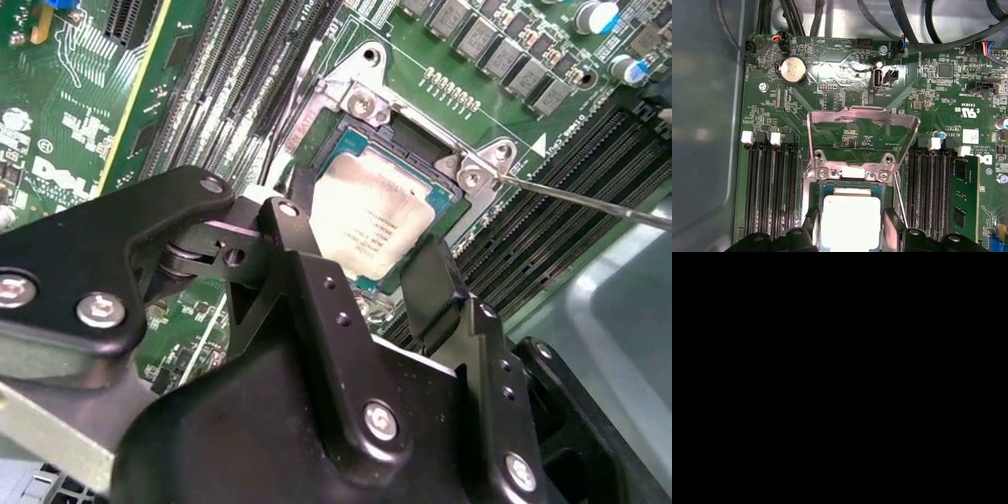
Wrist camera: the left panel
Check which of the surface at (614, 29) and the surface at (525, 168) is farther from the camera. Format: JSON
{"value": "surface at (525, 168)"}
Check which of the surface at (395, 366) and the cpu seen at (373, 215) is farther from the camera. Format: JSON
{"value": "cpu seen at (373, 215)"}
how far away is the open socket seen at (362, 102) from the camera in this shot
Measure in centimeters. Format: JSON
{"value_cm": 13.4}
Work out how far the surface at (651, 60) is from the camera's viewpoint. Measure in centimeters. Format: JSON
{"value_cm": 12.8}
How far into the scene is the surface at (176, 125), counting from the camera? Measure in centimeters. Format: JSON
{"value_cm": 14.1}
